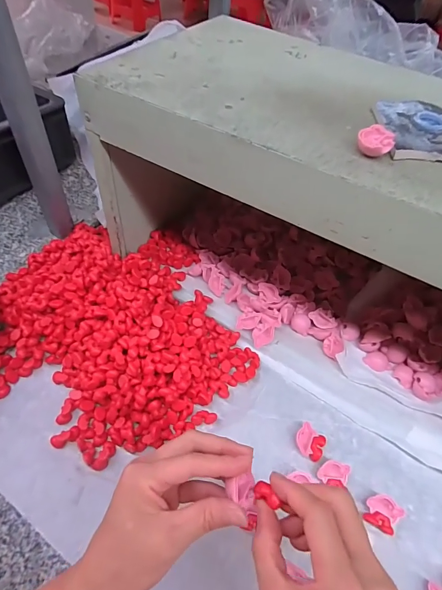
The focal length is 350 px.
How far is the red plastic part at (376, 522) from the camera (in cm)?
37.6
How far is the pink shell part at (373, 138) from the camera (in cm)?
28.7
